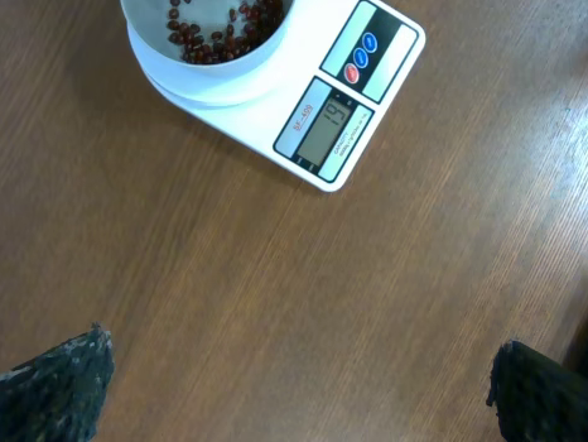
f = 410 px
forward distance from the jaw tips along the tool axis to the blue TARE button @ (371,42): 11.1 inches.
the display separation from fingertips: 9.9 inches.
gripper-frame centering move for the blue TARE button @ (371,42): 2.0 inches right; 2.1 inches up.
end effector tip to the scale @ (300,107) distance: 10.0 inches.
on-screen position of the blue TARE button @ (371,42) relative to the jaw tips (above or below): Above.
